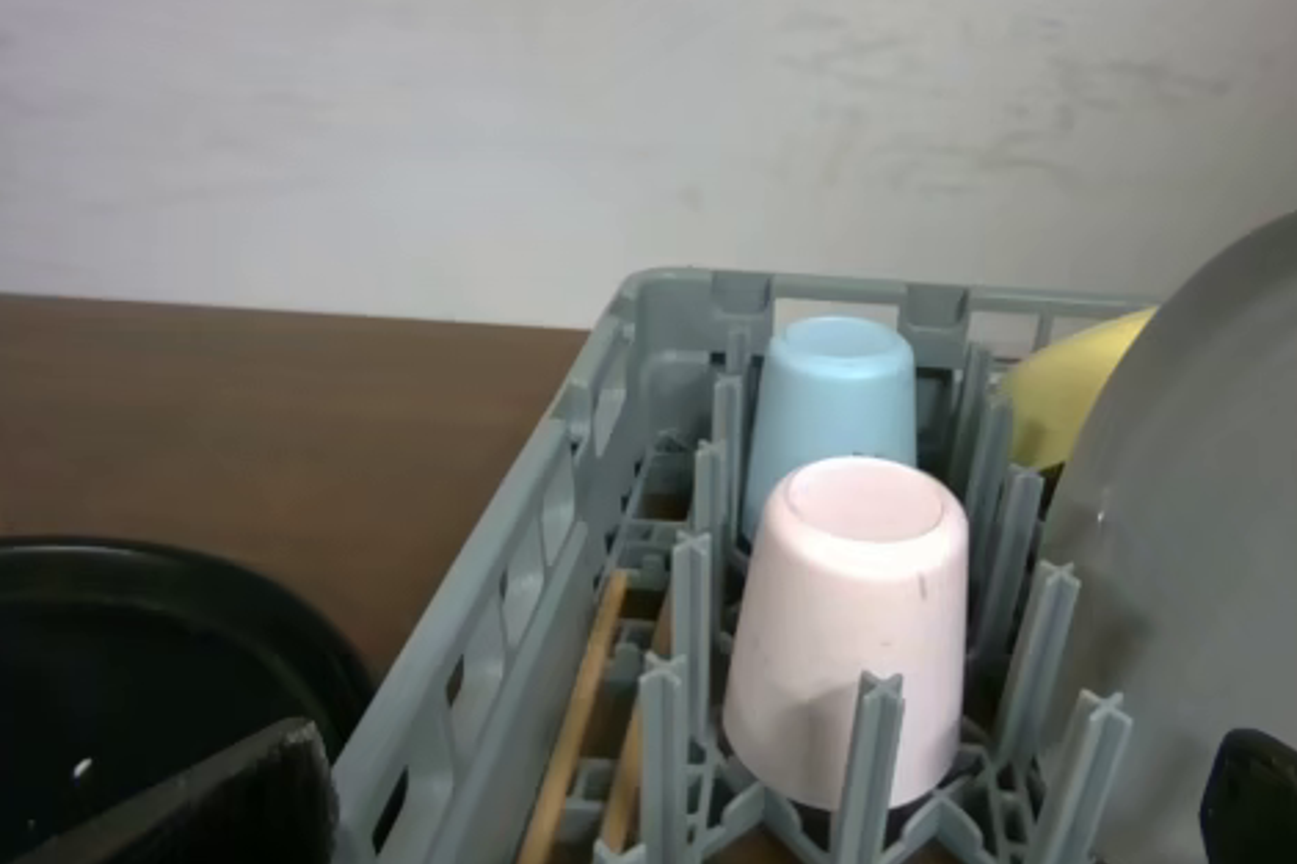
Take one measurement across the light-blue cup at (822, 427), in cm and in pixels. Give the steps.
Real span ≈ 6.2 cm
Opposite edges: (754, 427), (914, 427)
Span in pixels = 914 − 754 = 160 px
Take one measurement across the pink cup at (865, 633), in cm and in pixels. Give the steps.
Real span ≈ 6.4 cm
Opposite edges: (739, 627), (965, 639)
Span in pixels = √((965 − 739)² + (639 − 627)²) = 226 px
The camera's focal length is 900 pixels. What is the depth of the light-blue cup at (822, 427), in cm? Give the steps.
Distance = focal length × real span / span in pixels = 900 × 6.2 / 160 = 34.9 cm
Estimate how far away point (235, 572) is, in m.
0.345
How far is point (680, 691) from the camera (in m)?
0.220
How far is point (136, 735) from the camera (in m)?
0.299
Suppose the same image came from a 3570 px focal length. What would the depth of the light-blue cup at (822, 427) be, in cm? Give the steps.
Distance = focal length × real span / span in pixels = 3570 × 6.2 / 160 = 138.3 cm
